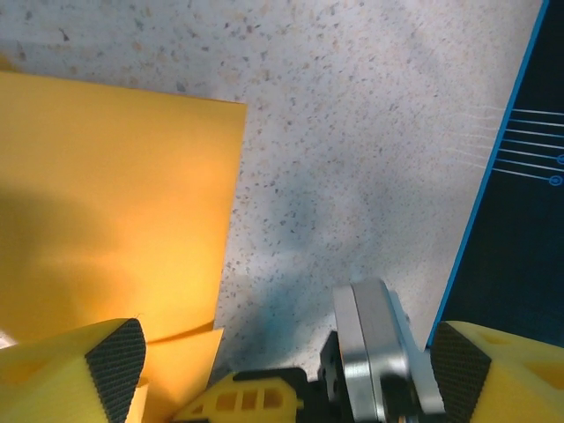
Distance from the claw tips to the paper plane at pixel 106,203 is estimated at 7.4 centimetres.
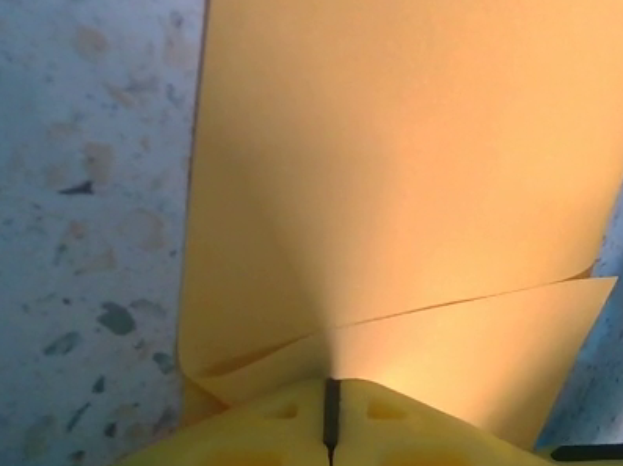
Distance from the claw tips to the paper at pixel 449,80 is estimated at 5.3 centimetres.
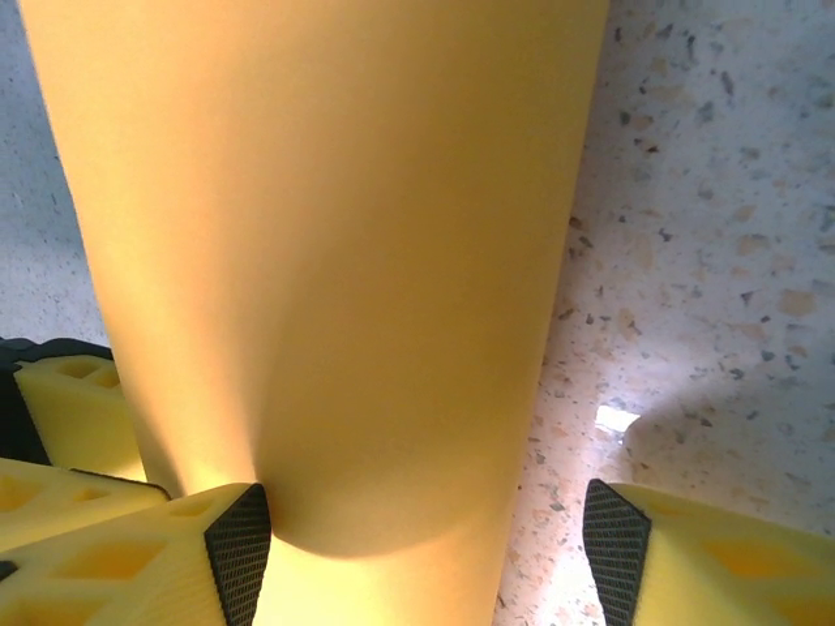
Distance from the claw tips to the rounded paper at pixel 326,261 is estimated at 5.1 centimetres.
